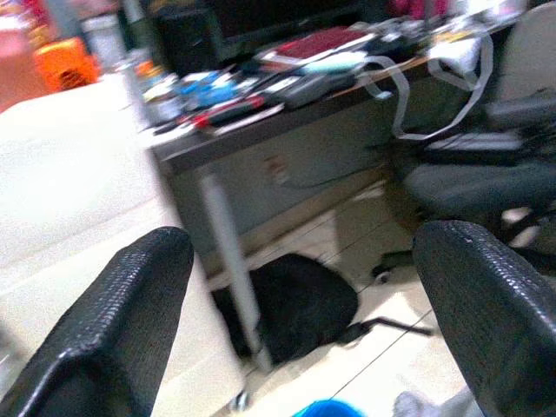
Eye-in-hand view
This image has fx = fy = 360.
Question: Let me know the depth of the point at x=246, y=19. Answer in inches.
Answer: 35.5 in.

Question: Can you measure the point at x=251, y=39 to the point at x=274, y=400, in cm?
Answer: 91.4 cm.

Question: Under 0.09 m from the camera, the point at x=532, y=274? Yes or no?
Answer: Yes.

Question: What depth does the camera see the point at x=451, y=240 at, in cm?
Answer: 8.3 cm.

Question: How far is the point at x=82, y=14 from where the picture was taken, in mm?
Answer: 816 mm.

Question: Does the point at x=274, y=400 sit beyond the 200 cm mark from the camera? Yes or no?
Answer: No.

